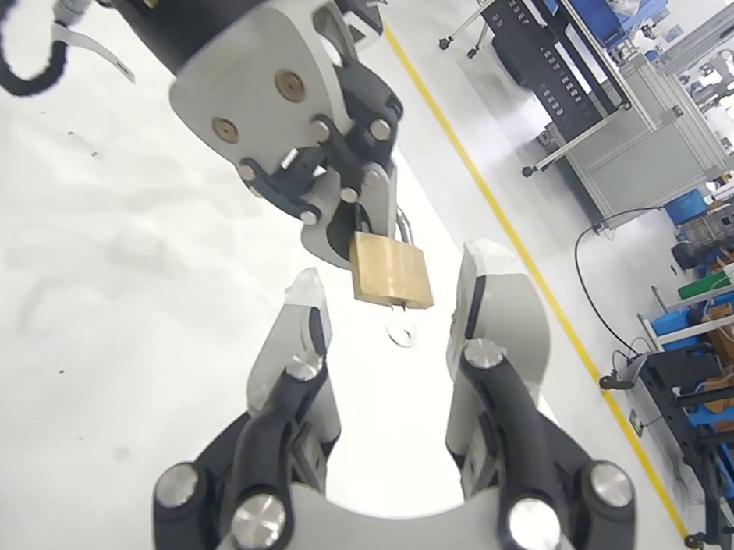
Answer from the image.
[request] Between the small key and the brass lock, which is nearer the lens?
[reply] Pretty sure it's the brass lock.
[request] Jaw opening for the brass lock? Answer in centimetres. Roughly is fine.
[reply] That'd be about 4cm.
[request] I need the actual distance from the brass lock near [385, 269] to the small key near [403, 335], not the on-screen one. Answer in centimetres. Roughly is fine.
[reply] It's about 23cm.
